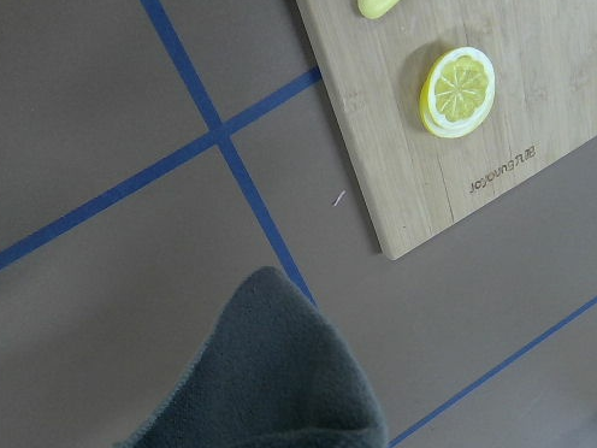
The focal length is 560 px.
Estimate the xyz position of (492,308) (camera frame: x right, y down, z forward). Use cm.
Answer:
(19.7, 8.6, 56.8)

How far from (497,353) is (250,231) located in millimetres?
337

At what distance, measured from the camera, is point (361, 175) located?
427 millimetres

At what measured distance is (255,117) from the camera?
0.39m

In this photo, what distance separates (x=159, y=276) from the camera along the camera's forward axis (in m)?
0.40

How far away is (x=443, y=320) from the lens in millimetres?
545

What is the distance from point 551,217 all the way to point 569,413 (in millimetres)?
315

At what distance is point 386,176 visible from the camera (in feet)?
1.42

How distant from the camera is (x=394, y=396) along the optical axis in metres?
0.56

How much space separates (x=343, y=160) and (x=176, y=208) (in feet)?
0.43

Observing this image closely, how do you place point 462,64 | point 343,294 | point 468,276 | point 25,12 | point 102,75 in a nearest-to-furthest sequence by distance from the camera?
point 25,12, point 102,75, point 462,64, point 343,294, point 468,276

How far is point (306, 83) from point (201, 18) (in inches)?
3.29

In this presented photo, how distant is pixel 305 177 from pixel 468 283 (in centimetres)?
21.8

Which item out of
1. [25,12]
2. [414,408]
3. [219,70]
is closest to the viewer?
[25,12]

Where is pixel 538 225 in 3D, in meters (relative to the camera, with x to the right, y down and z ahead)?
(0.233, 0.002, 0.547)

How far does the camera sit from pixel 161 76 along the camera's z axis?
350 mm

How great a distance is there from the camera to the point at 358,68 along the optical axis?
387 mm

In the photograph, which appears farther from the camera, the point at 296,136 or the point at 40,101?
the point at 296,136

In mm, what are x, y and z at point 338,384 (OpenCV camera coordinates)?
(12, 50, 171)

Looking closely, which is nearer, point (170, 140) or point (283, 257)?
point (170, 140)

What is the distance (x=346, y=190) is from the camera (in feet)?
1.44

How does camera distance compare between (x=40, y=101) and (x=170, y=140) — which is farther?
(x=170, y=140)

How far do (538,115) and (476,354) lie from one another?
0.836 feet
